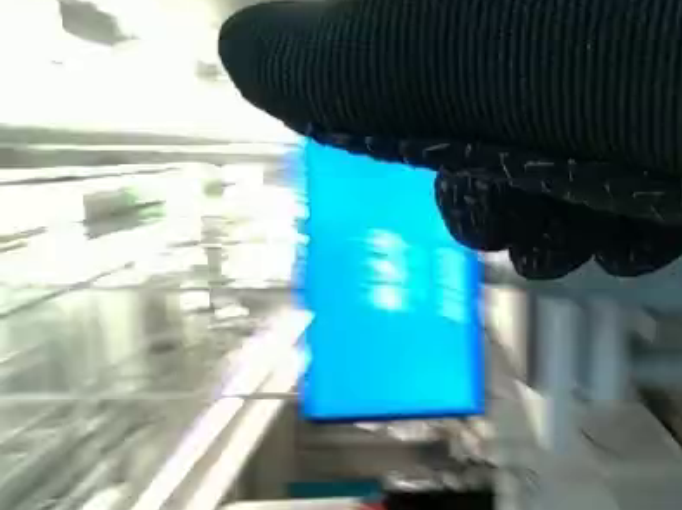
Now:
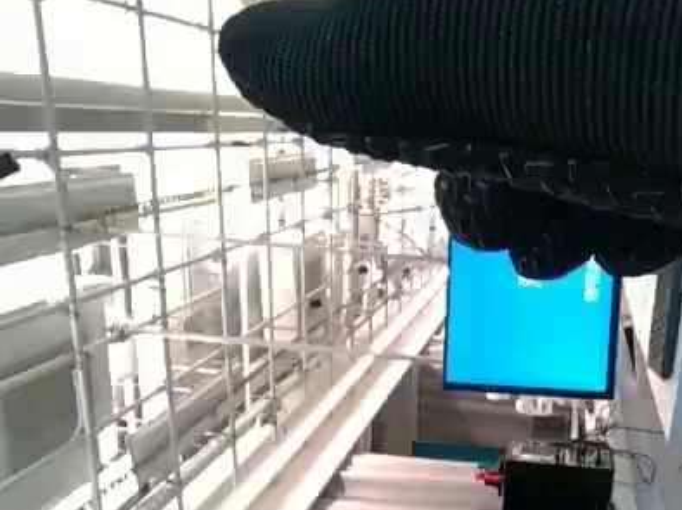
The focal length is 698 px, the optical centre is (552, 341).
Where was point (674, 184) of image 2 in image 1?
on the gripper
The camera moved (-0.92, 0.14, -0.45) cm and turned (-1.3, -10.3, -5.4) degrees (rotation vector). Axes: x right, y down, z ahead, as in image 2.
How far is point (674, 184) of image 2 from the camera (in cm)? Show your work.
Match in image 1: it moves with the camera, so can't triangulate
Depth by eye ≈ 6.7 cm
